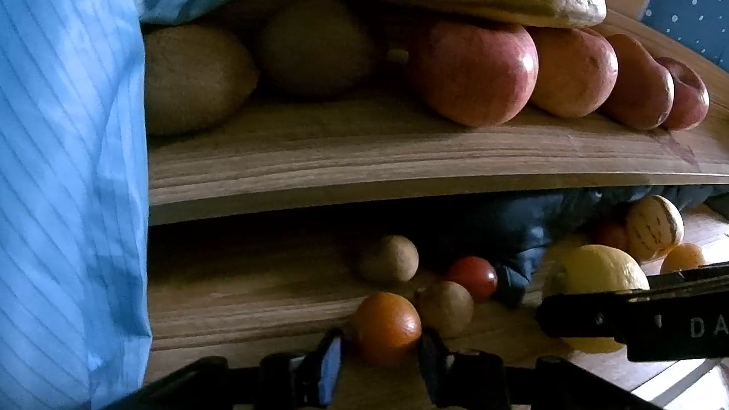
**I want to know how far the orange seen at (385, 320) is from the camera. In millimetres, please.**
The depth is 145 millimetres.

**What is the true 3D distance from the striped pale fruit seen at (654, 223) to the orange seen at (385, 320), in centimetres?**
19.5 centimetres

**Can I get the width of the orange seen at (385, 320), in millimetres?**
It's about 26 millimetres across.

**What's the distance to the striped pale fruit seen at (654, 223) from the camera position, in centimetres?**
20.2 centimetres, roughly.

